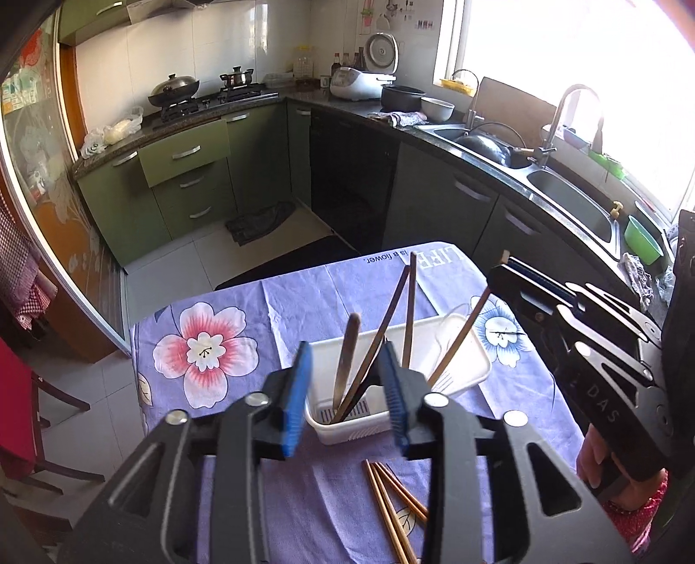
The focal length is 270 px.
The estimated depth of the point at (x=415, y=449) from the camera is 64 millimeters.
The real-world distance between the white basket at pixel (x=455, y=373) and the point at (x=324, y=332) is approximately 220 millimeters.
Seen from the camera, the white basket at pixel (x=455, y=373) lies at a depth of 182 millimeters.
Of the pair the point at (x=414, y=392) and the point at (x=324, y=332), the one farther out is the point at (x=324, y=332).
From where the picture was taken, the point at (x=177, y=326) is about 356 millimeters away.
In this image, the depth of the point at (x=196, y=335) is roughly 351 millimeters.
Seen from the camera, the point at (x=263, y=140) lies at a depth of 1342 millimeters.
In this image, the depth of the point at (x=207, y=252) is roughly 1482 millimeters.
